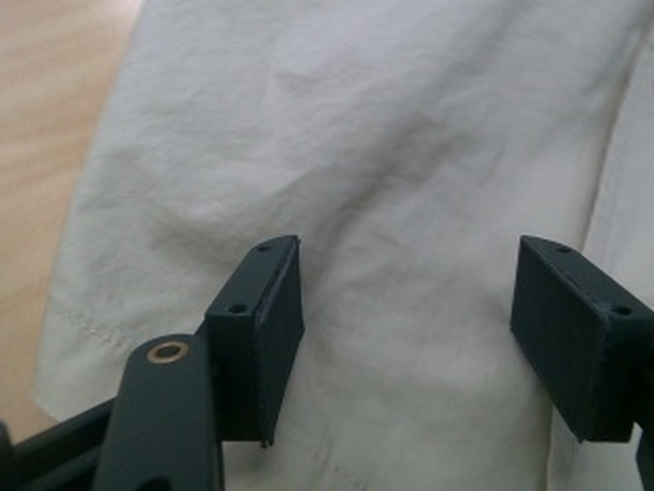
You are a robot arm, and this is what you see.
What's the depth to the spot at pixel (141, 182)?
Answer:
approx. 4 inches
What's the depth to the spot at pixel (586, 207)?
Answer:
approx. 4 inches
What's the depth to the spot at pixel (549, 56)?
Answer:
approx. 6 inches
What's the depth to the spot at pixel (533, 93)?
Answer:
approx. 5 inches
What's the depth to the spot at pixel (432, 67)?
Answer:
approx. 5 inches
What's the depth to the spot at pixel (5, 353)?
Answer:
approx. 4 inches
